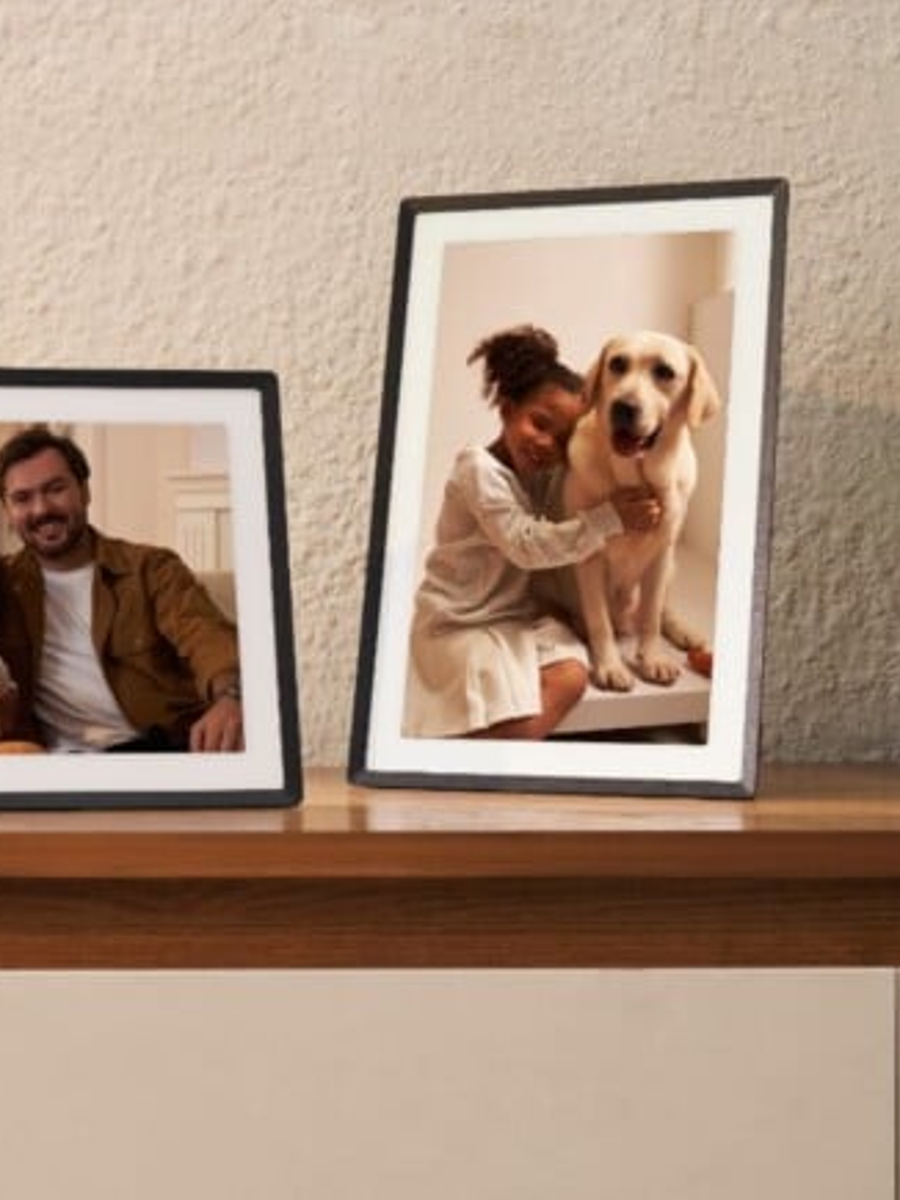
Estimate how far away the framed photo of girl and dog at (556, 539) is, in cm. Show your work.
Edges: (583, 190), (552, 792)
True span ≈ 30.9 cm
Apparent span = √((583 − 552)² + (792 − 190)²) = 603 px
Focal length ≈ 2100 px
Depth = focal length × true span / apparent span = 2100 × 30.9 / 603 = 107.6 cm
